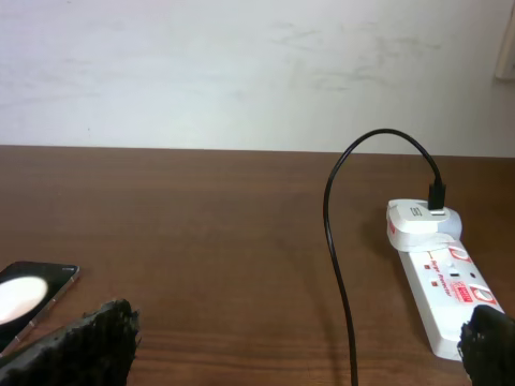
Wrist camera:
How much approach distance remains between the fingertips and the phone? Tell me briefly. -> Still 153 mm.
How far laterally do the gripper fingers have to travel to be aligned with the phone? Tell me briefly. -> Probably 257 mm left.
